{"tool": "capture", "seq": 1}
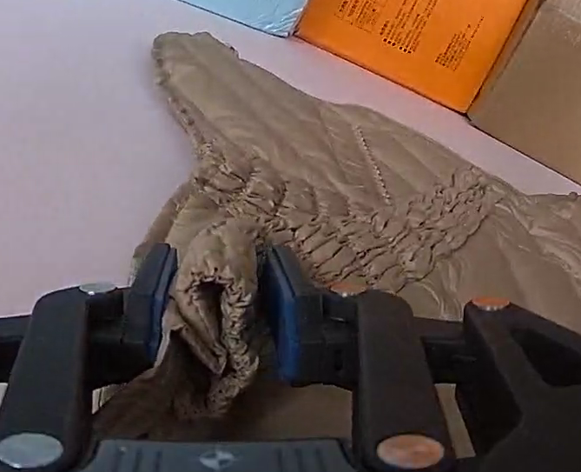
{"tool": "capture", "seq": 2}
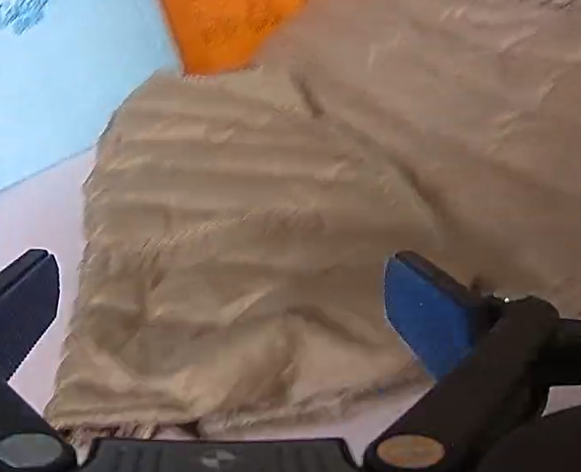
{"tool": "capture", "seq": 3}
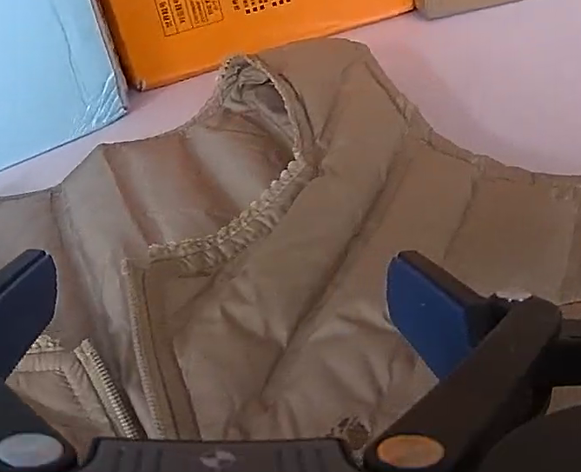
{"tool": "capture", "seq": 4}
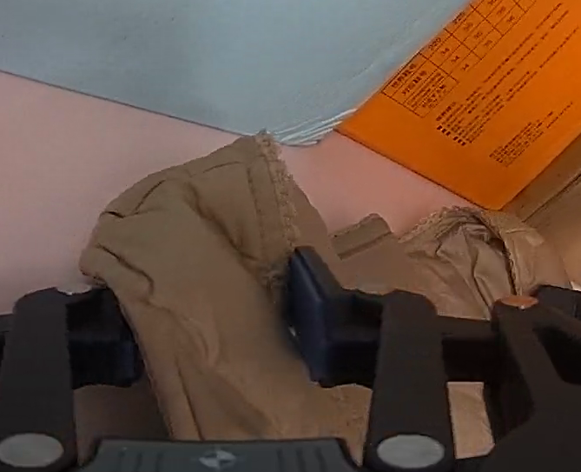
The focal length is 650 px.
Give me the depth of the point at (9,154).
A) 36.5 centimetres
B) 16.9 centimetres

B

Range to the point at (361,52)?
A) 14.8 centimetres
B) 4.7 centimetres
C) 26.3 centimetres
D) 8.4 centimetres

C

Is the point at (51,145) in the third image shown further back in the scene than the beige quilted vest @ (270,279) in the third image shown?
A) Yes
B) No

A

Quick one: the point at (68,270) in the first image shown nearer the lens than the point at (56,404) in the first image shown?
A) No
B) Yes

A

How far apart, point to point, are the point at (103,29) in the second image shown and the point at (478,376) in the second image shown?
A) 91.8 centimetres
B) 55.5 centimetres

B

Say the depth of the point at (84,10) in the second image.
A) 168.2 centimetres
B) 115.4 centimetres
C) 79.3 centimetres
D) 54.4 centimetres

D

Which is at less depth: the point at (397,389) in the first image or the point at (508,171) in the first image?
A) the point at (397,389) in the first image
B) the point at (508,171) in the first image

A

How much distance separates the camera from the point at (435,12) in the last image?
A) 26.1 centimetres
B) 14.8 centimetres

A

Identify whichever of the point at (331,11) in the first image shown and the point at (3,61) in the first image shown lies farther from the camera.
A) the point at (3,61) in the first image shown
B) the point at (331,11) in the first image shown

B

